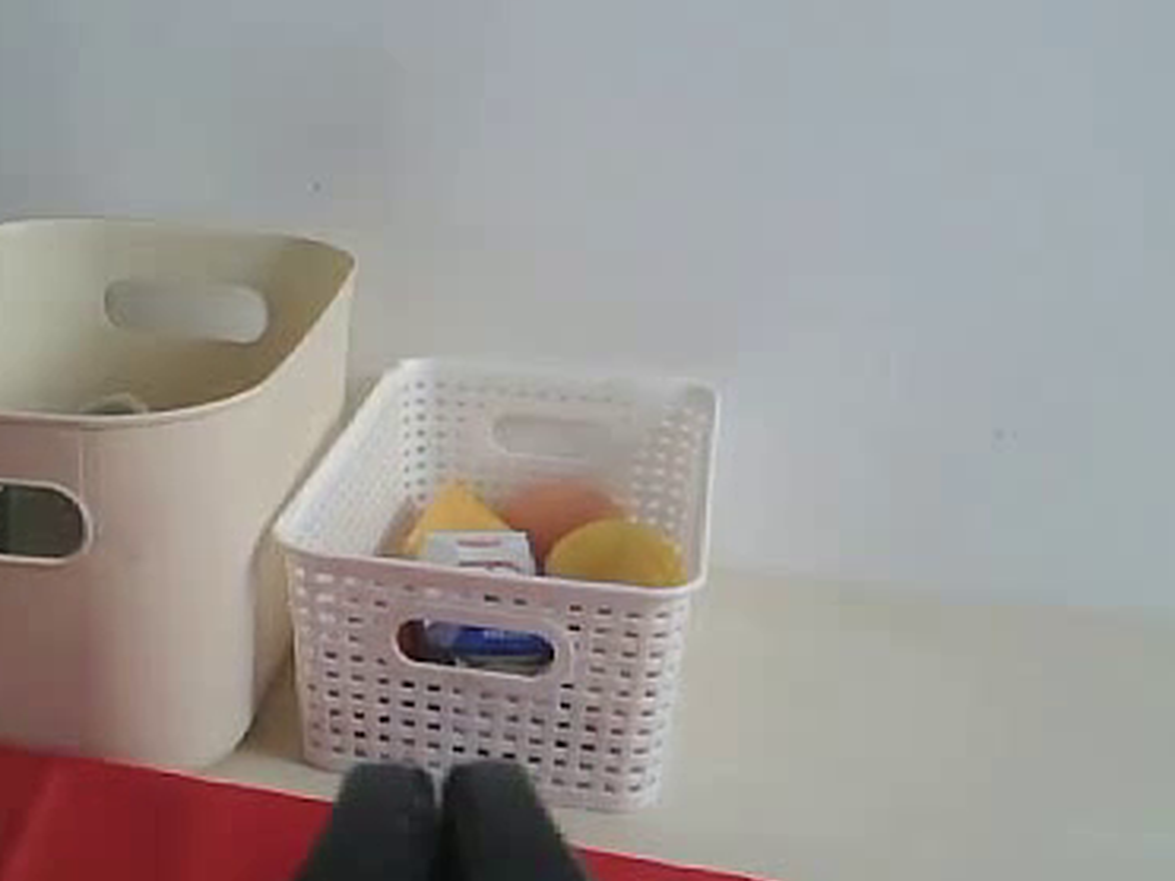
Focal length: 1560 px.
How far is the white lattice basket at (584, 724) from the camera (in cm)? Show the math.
True size: about 13.3 cm
Edge pixels: (289, 561), (693, 600)
Size in pixels = sqrt((693 - 289)^2 + (600 - 561)^2) = 406 px
Depth = focal length * true size / size in pixels = 1560 * 13.3 / 406 = 51.1 cm
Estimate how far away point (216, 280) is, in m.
0.71
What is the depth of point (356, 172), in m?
0.69
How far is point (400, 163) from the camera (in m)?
0.68
